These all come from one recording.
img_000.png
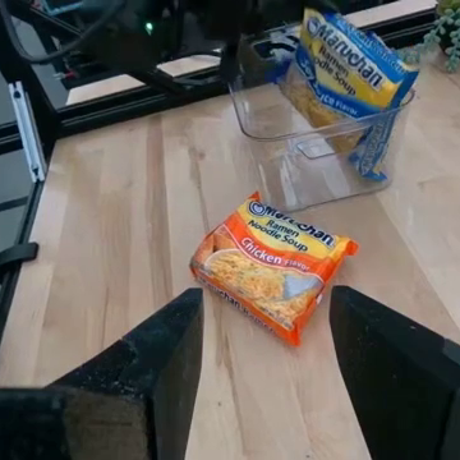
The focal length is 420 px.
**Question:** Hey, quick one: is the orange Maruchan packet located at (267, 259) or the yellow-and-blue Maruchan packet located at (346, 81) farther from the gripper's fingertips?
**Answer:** the yellow-and-blue Maruchan packet

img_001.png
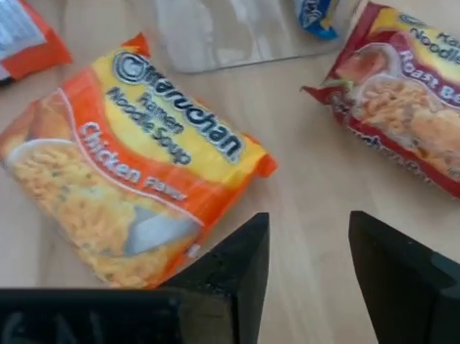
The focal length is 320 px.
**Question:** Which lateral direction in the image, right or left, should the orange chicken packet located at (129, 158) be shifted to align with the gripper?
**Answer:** right

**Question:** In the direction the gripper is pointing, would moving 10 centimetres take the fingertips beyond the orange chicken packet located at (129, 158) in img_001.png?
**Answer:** yes

